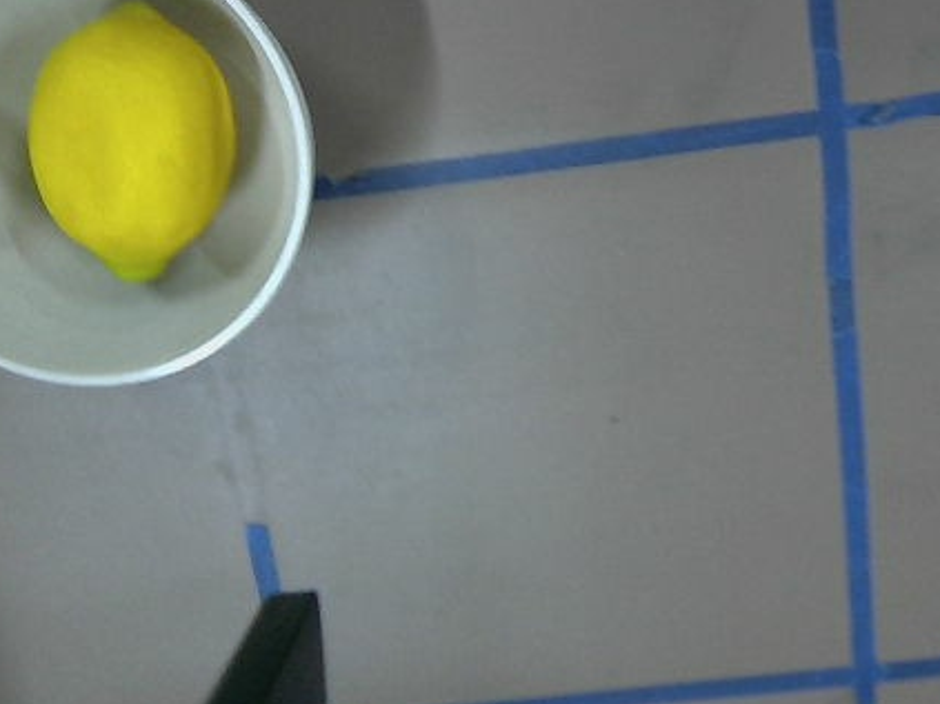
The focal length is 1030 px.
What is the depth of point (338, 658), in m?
0.442
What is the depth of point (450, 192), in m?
0.393
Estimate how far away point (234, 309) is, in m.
0.350
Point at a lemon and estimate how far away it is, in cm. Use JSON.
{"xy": [132, 138], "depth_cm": 33.6}
